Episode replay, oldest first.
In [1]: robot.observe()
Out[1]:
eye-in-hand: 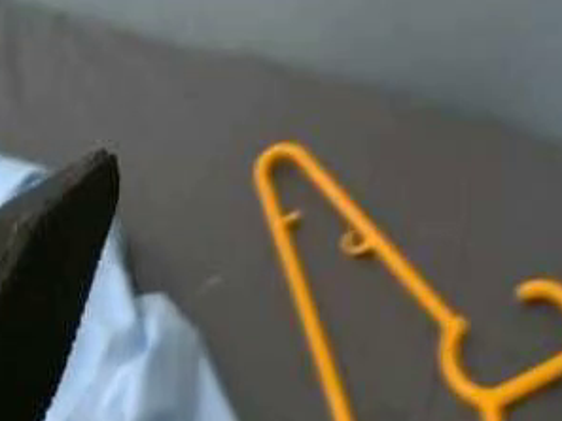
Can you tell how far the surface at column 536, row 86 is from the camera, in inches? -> 21.9 inches.
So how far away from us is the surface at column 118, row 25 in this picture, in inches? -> 28.4 inches.
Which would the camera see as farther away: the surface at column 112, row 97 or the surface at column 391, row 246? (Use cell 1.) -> The surface at column 112, row 97.
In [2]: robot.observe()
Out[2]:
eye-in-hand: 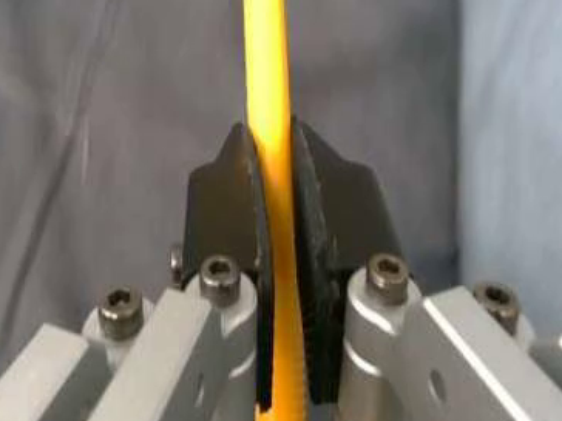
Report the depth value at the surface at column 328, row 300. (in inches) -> 3.8 inches.
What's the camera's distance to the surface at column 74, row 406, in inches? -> 2.7 inches.
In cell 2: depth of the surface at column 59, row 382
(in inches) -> 2.6 inches.
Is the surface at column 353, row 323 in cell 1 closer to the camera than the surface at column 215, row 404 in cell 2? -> No.
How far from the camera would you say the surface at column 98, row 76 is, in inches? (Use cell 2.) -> 8.6 inches.
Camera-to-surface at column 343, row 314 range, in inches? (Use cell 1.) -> 19.0 inches.
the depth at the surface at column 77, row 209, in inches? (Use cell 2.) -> 7.9 inches.
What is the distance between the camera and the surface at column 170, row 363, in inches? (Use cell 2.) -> 2.7 inches.
